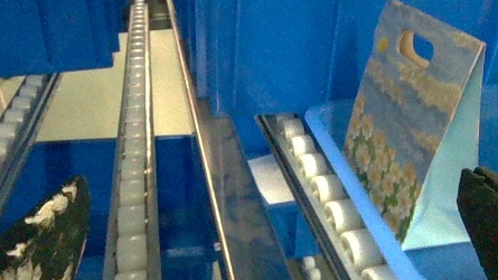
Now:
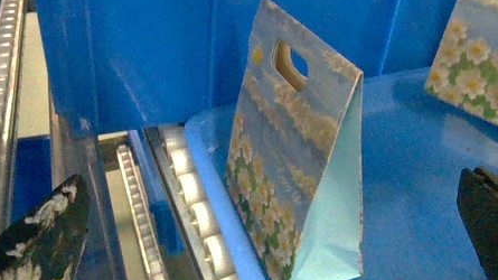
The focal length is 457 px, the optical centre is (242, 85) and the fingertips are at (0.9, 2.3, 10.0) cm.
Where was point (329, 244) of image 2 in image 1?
[442, 208]
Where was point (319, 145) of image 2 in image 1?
[442, 108]
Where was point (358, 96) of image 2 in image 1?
[480, 65]
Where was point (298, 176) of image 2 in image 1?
[420, 138]
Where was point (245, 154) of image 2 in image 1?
[365, 131]
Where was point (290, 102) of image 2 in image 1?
[414, 78]
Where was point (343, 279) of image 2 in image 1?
[454, 241]
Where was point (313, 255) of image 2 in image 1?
[429, 214]
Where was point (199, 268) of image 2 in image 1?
[322, 225]
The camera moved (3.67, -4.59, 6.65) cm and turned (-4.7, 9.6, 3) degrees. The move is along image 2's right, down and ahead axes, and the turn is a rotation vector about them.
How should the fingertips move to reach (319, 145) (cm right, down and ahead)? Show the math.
In image 1: (442, 108)
Lens distortion: small
With the camera's turn undone = (442, 108) rotated by (4.7, -9.6, -3) degrees = (356, 62)
Disparity in y = 62 - 145 = -83 px
Pixels from centre = 62 - 85 = -23 px
Depth = (focal length × move down - pixels from centre × move ahead) / disparity = (457 × (-4.59) - (-23) × 6.65) / (-83) = (-2097.63 - (-152.95)) / (-83) = -1944.68 / (-83) = 23.4 cm
Right of the camera = (x - centre x) × depth / focal length = (319 - 242) × 23.4 / 457 = 3.9 cm
Down from the camera = (y - centre y) × depth / focal length = (145 - 85) × 23.4 / 457 = 3.1 cm
Offset = (right, down, depth) - fingertips = (3.9, 3.1, 23.4) - (0.9, 2.3, 10.0) = (3.0, 0.8, 13.4) cm
Between the fingers? no
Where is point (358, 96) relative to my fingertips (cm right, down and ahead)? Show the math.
In image 1: (480, 65)
Lens distortion: small
With the camera's turn undone = (480, 65) rotated by (4.7, -9.6, -3) degrees = (389, 20)
Disparity in y = 20 - 96 = -76 px
Pixels from centre = 20 - 85 = -65 px
Depth = (focal length × move down - pixels from centre × move ahead) / disparity = (457 × (-4.59) - (-65) × 6.65) / (-76) = (-2097.63 - (-432.25)) / (-76) = -1665.38 / (-76) = 21.9 cm
Right of the camera = (x - centre x) × depth / focal length = (358 - 242) × 21.9 / 457 = 5.6 cm
Down from the camera = (y - centre y) × depth / focal length = (96 - 85) × 21.9 / 457 = 0.5 cm
Offset = (right, down, depth) - fingertips = (5.6, 0.5, 21.9) - (0.9, 2.3, 10.0) = (4.7, -1.8, 11.9) cm
Between the fingers? no
